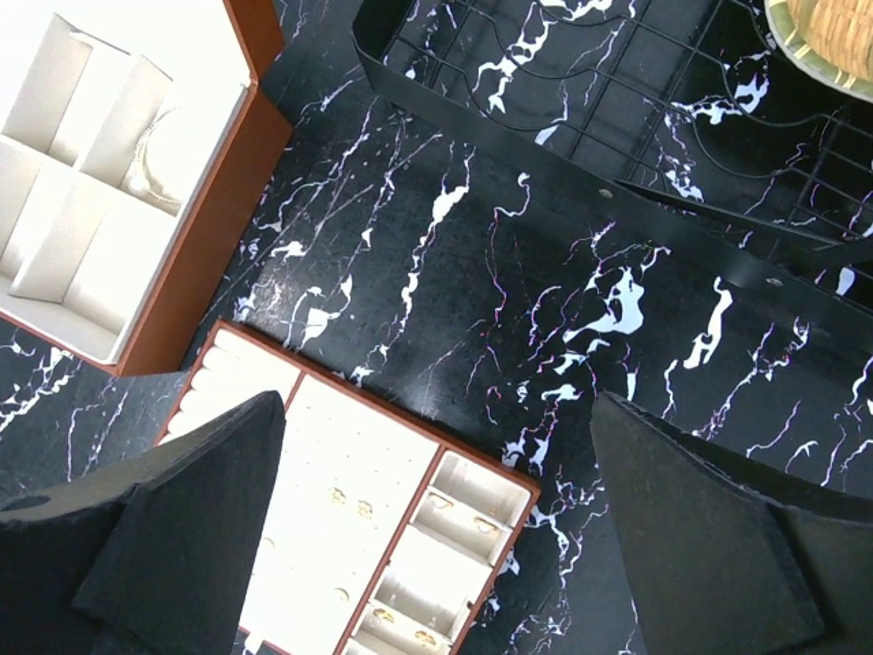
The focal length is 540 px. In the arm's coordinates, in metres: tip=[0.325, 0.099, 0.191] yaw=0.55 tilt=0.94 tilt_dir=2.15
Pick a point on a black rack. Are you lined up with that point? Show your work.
Black rack: pixel (671, 103)
Spot straight below the gripper: (455, 384)
Error right in the image ≈ 0.135 m
Error up in the image ≈ 0.171 m
Image right, in the arm's axes = (cos(yaw), sin(yaw)) = (cos(0.55), sin(0.55)) = (0.853, 0.523)
Image up, in the arm's axes = (-sin(yaw), cos(yaw)) = (-0.523, 0.853)
Move = error right · image right + error up · image up = 0.135 · (0.853, 0.523) + 0.171 · (-0.523, 0.853) = (0.026, 0.216) m
New position = tip + move = (0.325, 0.099) + (0.026, 0.216) = (0.351, 0.315) m
Length of the move = √(0.026² + 0.216²) = 0.218 m
Lined up (within 0.02 m)? 0.218 ≥ 0.02, so no
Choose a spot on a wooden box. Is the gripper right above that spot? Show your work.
Wooden box: pixel (143, 139)
Spot straight below the gripper: (455, 384)
Error right in the image ≈ -0.195 m
Error up in the image ≈ 0.156 m
Image right, in the arm's axes = (cos(yaw), sin(yaw)) = (cos(0.55), sin(0.55)) = (0.853, 0.523)
Image up, in the arm's axes = (-sin(yaw), cos(yaw)) = (-0.523, 0.853)
Move = error right · image right + error up · image up = -0.195 · (0.853, 0.523) + 0.156 · (-0.523, 0.853) = (-0.248, 0.031) m
New position = tip + move = (0.325, 0.099) + (-0.248, 0.031) = (0.077, 0.130) m
Length of the move = √((-0.248)² + 0.031²) = 0.250 m
Lined up (within 0.02 m)? 0.250 ≥ 0.02, so no
